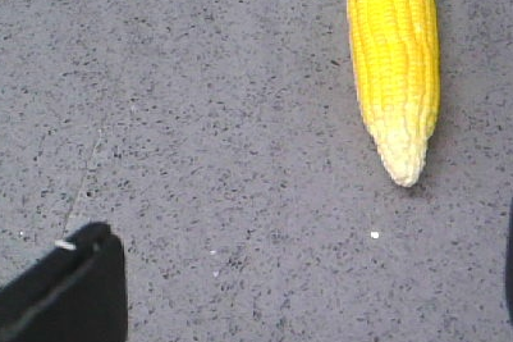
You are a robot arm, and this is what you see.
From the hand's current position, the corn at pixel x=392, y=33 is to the right.
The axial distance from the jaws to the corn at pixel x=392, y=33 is 8.6 in.
